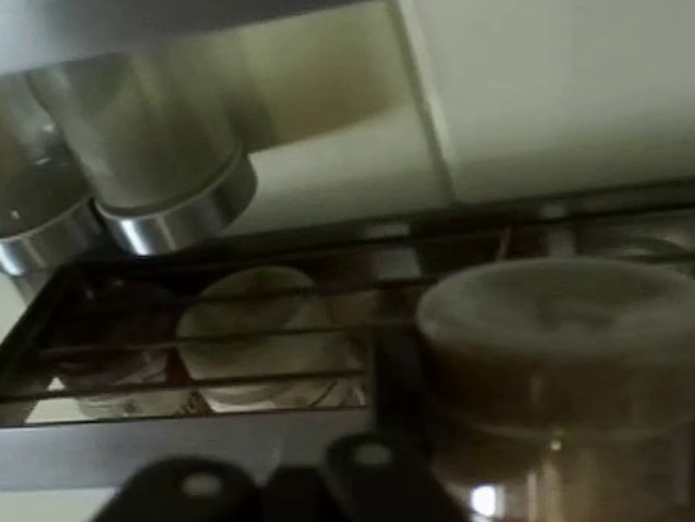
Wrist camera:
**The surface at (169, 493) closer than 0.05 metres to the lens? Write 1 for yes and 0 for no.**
0

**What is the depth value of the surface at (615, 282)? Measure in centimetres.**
16.8 centimetres, roughly.

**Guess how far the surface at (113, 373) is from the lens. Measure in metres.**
Its depth is about 0.336 metres.

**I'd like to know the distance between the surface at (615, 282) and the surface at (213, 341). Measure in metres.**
About 0.179 metres apart.

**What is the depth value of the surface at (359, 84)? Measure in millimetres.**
That's 306 millimetres.

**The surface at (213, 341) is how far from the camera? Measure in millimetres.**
It's roughly 327 millimetres from the lens.

